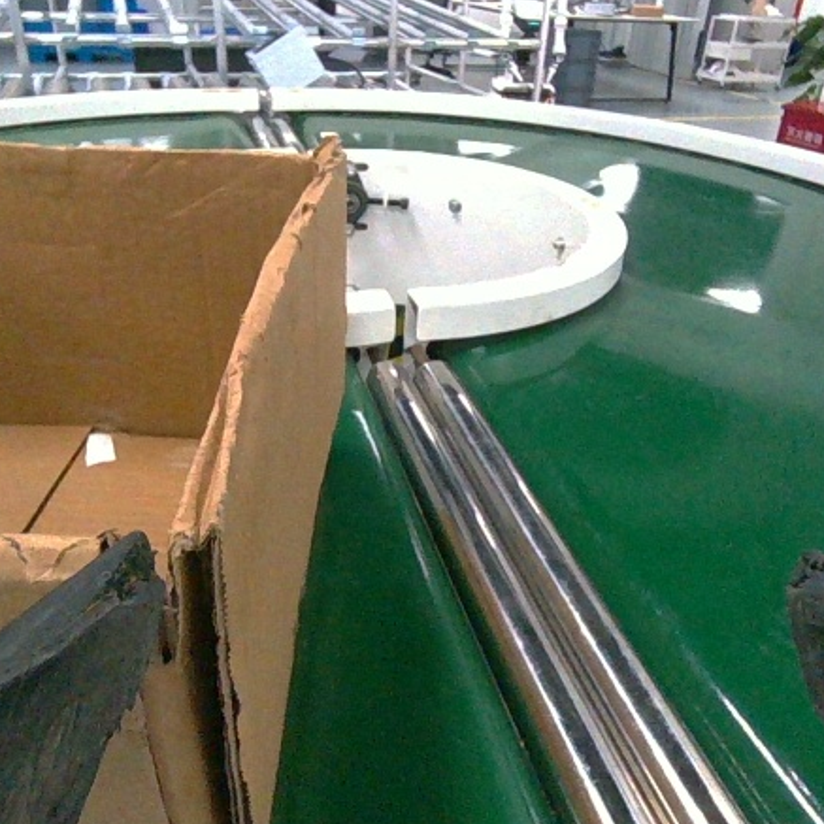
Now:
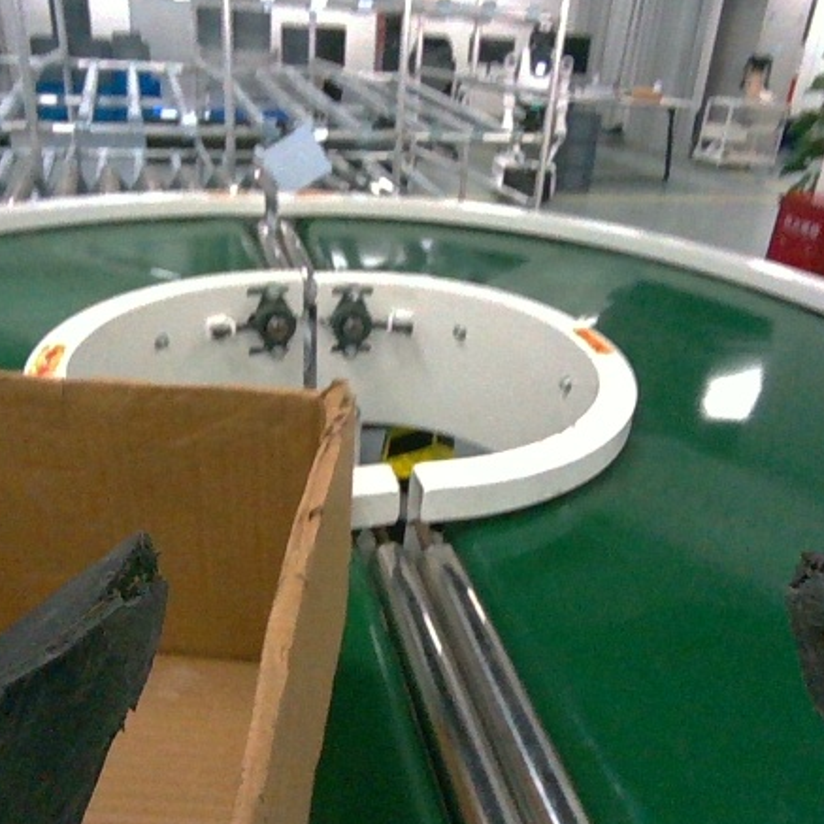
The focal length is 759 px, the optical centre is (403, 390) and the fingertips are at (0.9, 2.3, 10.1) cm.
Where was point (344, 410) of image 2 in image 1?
[334, 158]
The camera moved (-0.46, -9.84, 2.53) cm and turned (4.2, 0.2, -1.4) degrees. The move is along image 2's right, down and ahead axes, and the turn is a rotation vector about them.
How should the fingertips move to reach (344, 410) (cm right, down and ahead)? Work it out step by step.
In image 1: (334, 158)
Lens distortion: small
With the camera's turn undone = (334, 158) rotated by (-4.2, -0.2, 1.4) degrees = (338, 216)
Shift in y = 216 − 410 = -194 px
Pixels from centre = 216 − 390 = -174 px
Depth = (focal length × move down − pixels from centre × move ahead) / shift = (759 × (-9.84) − (-174) × 2.53) / (-194) = (-7468.56 − (-440.22)) / (-194) = -7028.34 / (-194) = 36.2 cm
Right of the camera = (x − centre x) × depth / focal length = (344 − 403) × 36.2 / 759 = -2.8 cm
Down from the camera = (y − centre y) × depth / focal length = (410 − 390) × 36.2 / 759 = 1.0 cm
Offset = (right, down, depth) − fingertips = (-2.8, 1.0, 36.2) − (0.9, 2.3, 10.1) = (-3.7, -1.3, 26.1) cm
Between the fingers? no
